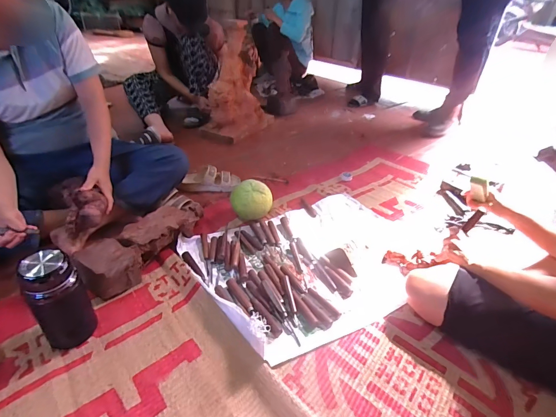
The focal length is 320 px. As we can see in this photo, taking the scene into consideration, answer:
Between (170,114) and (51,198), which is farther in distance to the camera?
(170,114)

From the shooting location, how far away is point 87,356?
0.685 m

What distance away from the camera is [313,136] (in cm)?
174.5

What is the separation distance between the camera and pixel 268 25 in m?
2.237

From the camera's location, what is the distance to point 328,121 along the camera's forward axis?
1890 mm

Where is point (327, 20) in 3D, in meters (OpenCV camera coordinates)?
(0.378, -1.429, 2.463)

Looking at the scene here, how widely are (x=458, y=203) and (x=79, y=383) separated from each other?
48.93 inches

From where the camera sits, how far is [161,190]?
3.441 feet

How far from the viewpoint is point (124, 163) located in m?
1.019

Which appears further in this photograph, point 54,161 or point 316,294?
point 54,161

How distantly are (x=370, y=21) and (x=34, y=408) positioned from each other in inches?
93.90

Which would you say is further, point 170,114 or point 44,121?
point 170,114

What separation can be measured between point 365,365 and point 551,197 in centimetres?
116.1

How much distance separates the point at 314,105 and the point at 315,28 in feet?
3.086

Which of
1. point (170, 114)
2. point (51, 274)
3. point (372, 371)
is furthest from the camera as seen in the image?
point (170, 114)

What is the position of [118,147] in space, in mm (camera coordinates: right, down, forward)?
(-501, -192, 1017)

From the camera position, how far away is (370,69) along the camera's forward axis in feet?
7.569

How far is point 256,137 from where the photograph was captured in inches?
65.24

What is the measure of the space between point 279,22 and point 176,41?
3.004ft

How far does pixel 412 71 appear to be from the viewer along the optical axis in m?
2.245

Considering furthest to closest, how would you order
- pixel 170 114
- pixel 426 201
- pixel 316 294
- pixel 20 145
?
1. pixel 170 114
2. pixel 426 201
3. pixel 20 145
4. pixel 316 294

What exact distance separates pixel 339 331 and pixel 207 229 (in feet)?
1.699

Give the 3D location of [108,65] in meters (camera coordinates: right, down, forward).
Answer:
(-1.226, -1.031, 2.351)
